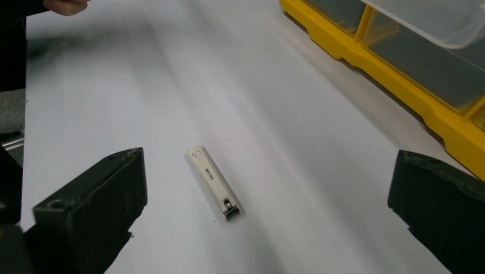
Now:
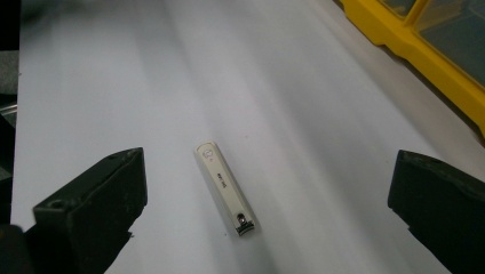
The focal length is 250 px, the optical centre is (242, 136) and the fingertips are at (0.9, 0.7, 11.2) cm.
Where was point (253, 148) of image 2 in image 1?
[236, 148]
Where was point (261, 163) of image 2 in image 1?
[243, 159]
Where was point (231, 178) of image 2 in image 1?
[217, 172]
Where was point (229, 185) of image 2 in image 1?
[216, 177]
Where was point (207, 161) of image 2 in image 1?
[196, 160]
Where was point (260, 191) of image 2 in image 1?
[243, 182]
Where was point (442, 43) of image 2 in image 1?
[386, 54]
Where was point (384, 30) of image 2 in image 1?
[341, 46]
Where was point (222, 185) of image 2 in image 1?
[210, 178]
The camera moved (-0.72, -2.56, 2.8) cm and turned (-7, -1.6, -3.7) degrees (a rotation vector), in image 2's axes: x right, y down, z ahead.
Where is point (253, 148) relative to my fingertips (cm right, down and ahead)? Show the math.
Same point in image 1: (236, 148)
Lens distortion: small
Corrected for the turn = (236, 148) rotated by (7, 1.6, 3.7) degrees = (243, 117)
Disparity in y = 117 - 148 = -31 px
Pixels from centre = 117 - 136 = -19 px
Depth = (focal length × move down - pixels from centre × move ahead) / disparity = (250 × (-2.56) - (-19) × 2.8) / (-31) = (-640 - (-53.2)) / (-31) = -586.8 / (-31) = 18.9 cm
Right of the camera = (x - centre x) × depth / focal length = (253 - 242) × 18.9 / 250 = 0.8 cm
Down from the camera = (y - centre y) × depth / focal length = (148 - 136) × 18.9 / 250 = 0.9 cm
From the fingertips = (right, down, depth) - fingertips = (0.8, 0.9, 18.9) - (0.9, 0.7, 11.2) = (-0.1, 0.2, 7.7) cm
Would the fingertips close on that exact spot? no
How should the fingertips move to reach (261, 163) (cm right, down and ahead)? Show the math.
Same point in image 1: (243, 159)
Lens distortion: small
Corrected for the turn = (243, 159) rotated by (7, 1.6, 3.7) degrees = (249, 129)
Disparity in y = 129 - 163 = -34 px
Pixels from centre = 129 - 136 = -7 px
Depth = (focal length × move down - pixels from centre × move ahead) / disparity = (250 × (-2.56) - (-7) × 2.8) / (-34) = (-640 - (-19.6)) / (-34) = -620.4 / (-34) = 18.2 cm
Right of the camera = (x - centre x) × depth / focal length = (261 - 242) × 18.2 / 250 = 1.4 cm
Down from the camera = (y - centre y) × depth / focal length = (163 - 136) × 18.2 / 250 = 2.0 cm
From the fingertips = (right, down, depth) - fingertips = (1.4, 2.0, 18.2) - (0.9, 0.7, 11.2) = (0.5, 1.3, 7.0) cm
Would the fingertips close on that exact spot? no
